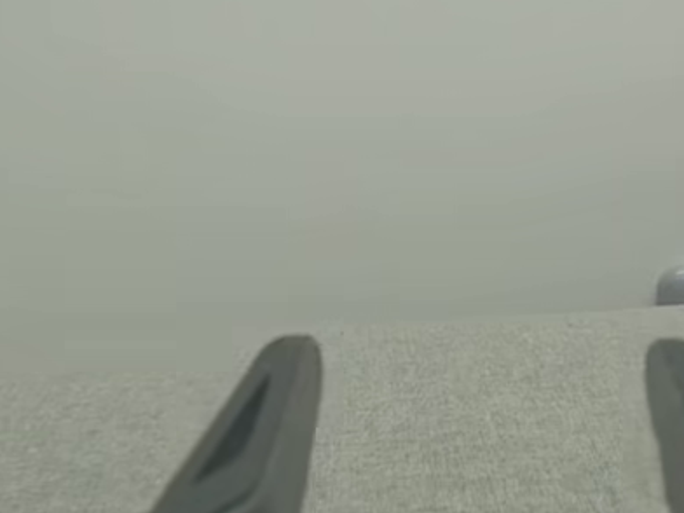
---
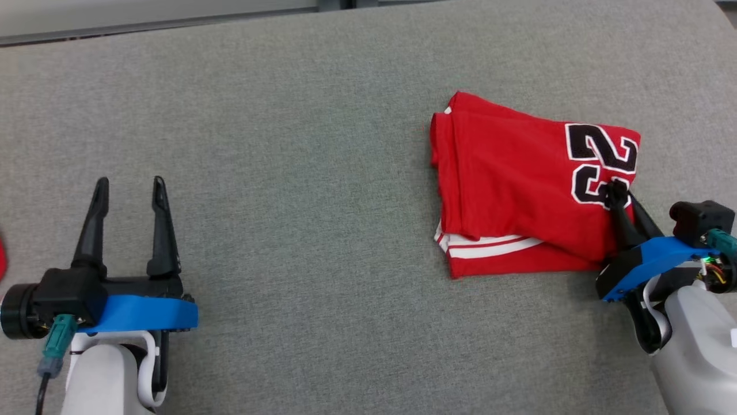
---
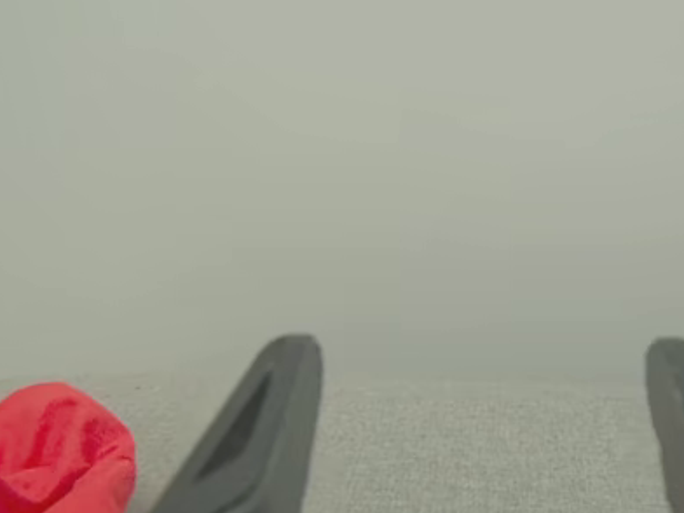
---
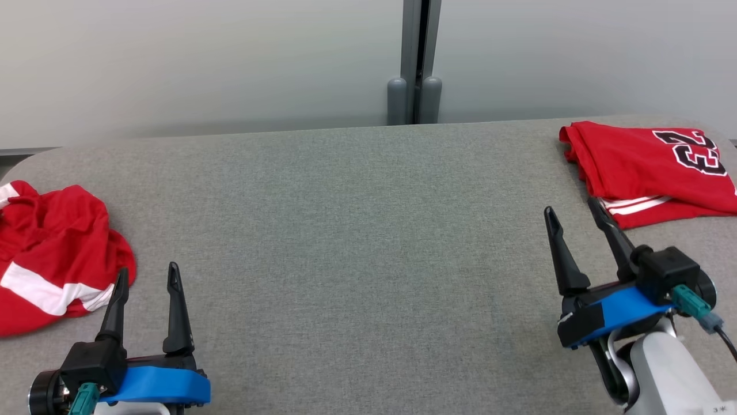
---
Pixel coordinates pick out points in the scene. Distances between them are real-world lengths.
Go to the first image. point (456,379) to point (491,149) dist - 32.6 cm
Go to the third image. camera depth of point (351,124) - 69.6 cm
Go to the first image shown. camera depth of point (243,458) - 8.6 cm
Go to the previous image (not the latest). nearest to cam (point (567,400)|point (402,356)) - Point (567,400)
